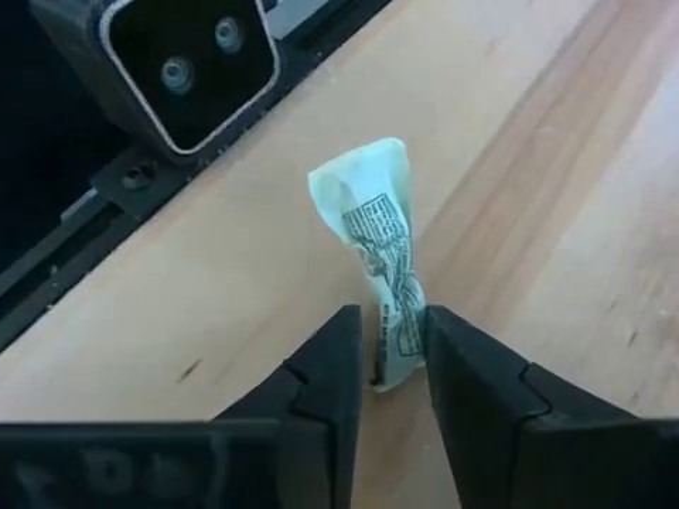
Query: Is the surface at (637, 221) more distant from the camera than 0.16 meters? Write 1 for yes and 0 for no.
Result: 0
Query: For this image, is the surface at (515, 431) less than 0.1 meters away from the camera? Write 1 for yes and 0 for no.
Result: 1
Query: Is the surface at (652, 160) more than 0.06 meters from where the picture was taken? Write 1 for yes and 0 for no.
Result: 1
